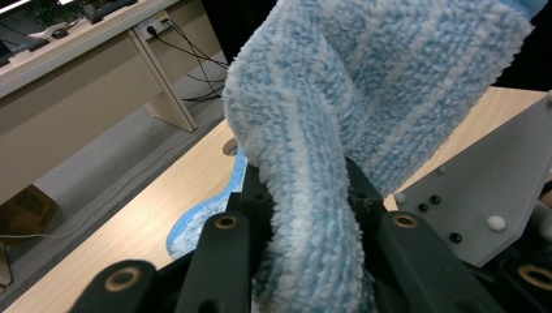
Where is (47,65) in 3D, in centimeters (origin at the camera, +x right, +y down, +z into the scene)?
(-94.5, -37.6, 116.0)

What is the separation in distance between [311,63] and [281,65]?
0.010 meters

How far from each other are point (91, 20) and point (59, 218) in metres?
1.089

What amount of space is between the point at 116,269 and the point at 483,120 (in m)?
0.440

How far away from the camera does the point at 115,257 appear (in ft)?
1.257

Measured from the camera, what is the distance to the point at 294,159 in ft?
0.267

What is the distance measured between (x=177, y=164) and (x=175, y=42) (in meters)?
1.303

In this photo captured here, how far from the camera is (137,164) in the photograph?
5.758 feet

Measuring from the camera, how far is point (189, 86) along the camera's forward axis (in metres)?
2.279

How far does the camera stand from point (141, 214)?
1.412 ft

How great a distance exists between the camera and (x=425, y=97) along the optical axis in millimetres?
118

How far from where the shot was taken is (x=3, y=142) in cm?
115.6

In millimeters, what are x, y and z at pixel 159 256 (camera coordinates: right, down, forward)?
(-150, 128, 362)

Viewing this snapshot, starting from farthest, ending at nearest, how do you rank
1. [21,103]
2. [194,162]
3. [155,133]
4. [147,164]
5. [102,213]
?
[155,133]
[147,164]
[102,213]
[21,103]
[194,162]

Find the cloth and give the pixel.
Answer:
[339, 124]

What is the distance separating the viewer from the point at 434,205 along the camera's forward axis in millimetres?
124

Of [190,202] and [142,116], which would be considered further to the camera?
[142,116]

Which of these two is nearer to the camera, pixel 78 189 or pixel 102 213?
pixel 102 213
